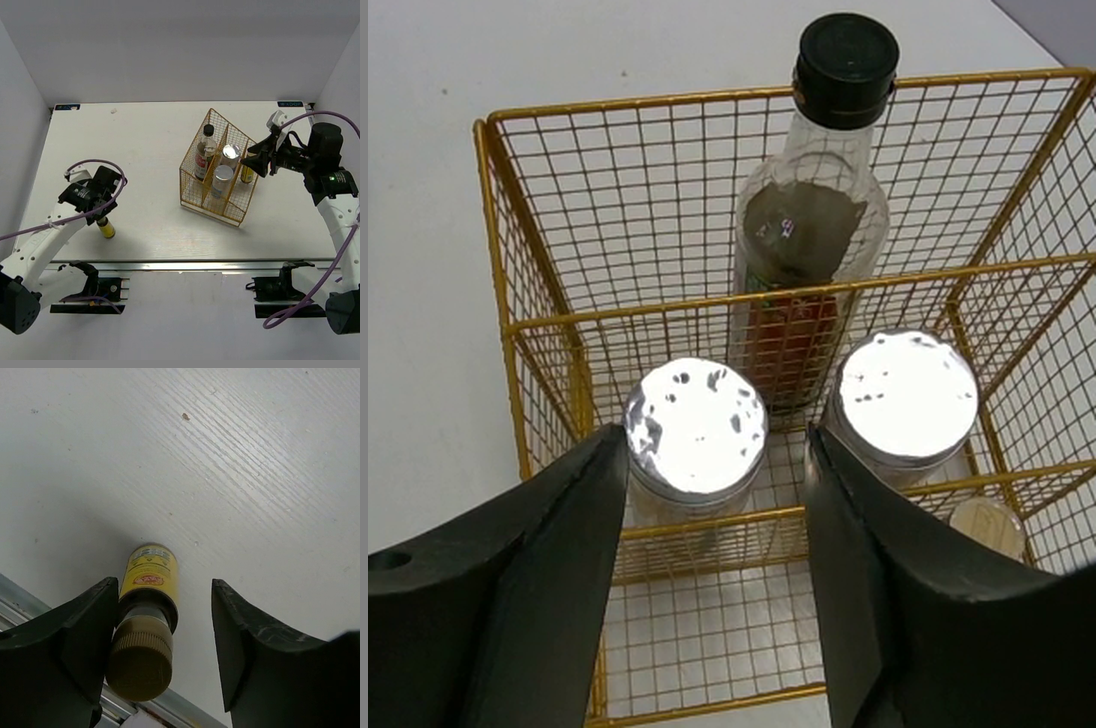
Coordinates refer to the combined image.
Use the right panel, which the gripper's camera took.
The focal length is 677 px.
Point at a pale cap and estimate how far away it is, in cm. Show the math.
Pixel: (988, 526)
Endpoints: (956, 506), (1026, 541)
Apparent size = √((1026 − 956)² + (541 − 506)²) = 78 px
Actual size ≈ 2.7 cm
Distance = focal length × actual size / apparent size = 677 × 2.7 / 78 = 23.4 cm
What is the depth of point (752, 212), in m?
0.274
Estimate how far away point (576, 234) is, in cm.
51.6
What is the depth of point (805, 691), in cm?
29.1
